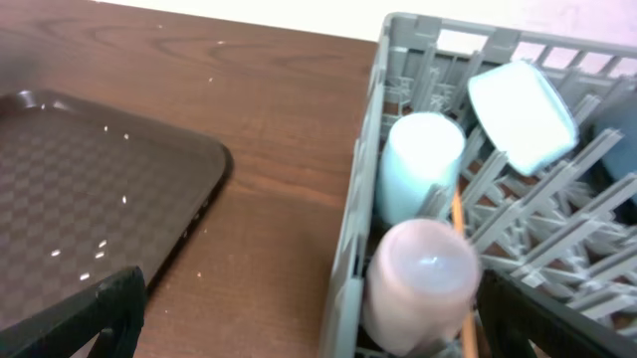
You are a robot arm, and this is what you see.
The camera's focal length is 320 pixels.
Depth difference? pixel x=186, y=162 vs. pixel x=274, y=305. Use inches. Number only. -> 3.4
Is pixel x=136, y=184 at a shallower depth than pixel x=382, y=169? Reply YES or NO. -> NO
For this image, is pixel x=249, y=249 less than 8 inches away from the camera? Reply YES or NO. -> NO
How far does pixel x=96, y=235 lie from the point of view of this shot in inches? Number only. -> 11.5
